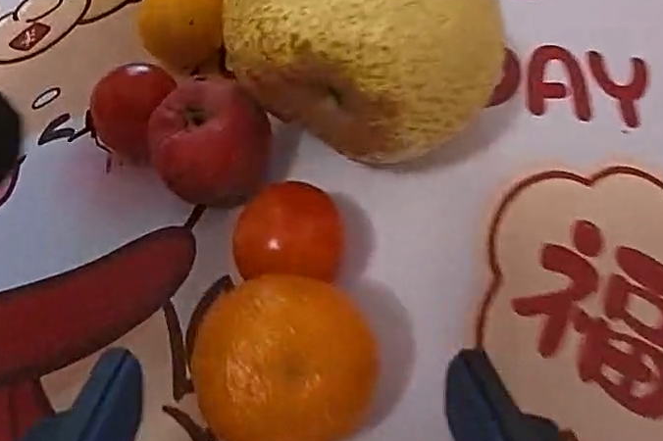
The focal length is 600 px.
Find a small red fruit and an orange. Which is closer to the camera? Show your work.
Small red fruit: at (125, 96), depth: about 17.2 cm
Orange: at (282, 348), depth: about 11.5 cm
Comparison: 11.5 < 17.2
Closer to the camera: orange
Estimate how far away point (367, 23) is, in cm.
12.2
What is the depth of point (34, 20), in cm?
23.5
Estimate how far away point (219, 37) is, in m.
0.191
